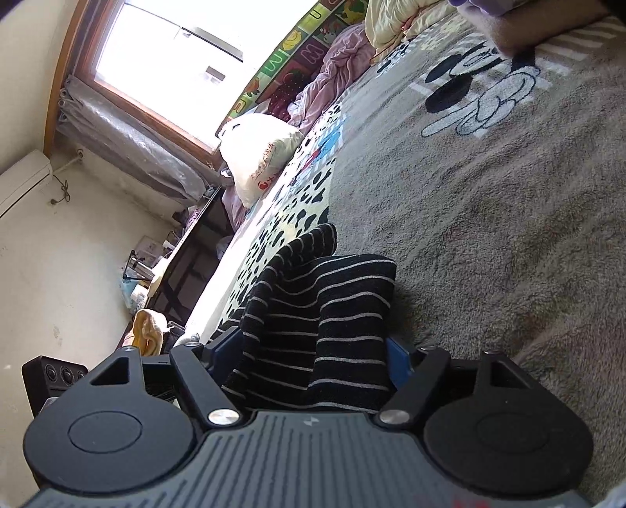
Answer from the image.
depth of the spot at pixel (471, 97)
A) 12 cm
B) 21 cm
B) 21 cm
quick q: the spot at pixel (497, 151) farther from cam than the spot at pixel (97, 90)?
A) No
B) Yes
A) No
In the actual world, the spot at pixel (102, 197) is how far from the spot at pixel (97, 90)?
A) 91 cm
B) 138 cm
A) 91 cm
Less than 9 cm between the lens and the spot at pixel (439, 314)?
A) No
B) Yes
A) No
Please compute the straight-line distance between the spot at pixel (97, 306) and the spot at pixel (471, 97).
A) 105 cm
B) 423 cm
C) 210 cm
C) 210 cm
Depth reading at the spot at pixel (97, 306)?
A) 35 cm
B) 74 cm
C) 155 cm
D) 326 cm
C) 155 cm
